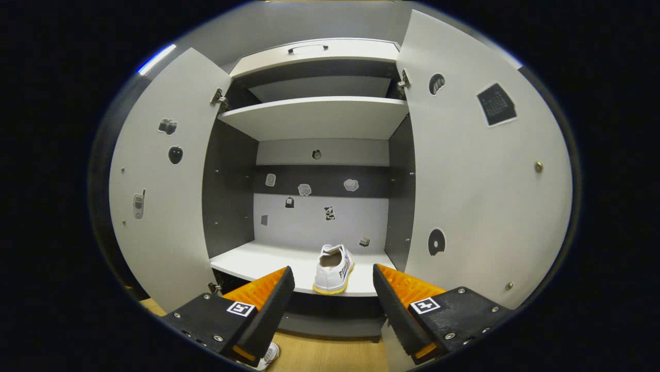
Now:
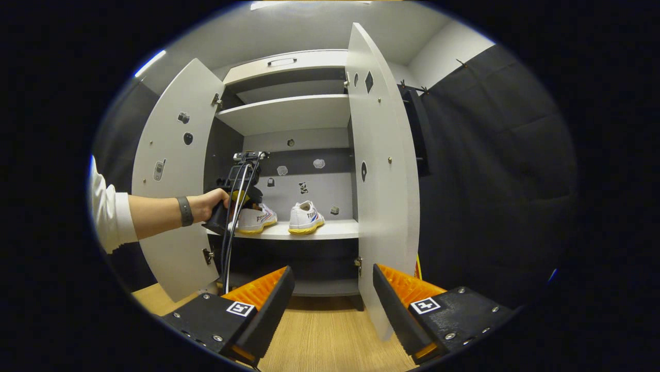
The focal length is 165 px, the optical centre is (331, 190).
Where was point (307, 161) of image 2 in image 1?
[336, 181]
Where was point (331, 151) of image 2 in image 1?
[367, 169]
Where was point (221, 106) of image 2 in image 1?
[227, 104]
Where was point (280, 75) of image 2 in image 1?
[306, 65]
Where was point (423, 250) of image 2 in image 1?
hidden
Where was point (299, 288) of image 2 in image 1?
[317, 335]
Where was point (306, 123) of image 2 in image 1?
[338, 131]
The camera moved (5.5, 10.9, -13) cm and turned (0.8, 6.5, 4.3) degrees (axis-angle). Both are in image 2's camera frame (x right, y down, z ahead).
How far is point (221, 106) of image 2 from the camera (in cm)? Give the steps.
Match in image 1: (227, 104)
Lens distortion: too large to triangulate
Depth by eye ≈ 44.3 cm
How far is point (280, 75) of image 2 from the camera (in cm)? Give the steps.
Match in image 1: (306, 65)
Lens distortion: too large to triangulate
Depth by eye ≈ 46.0 cm
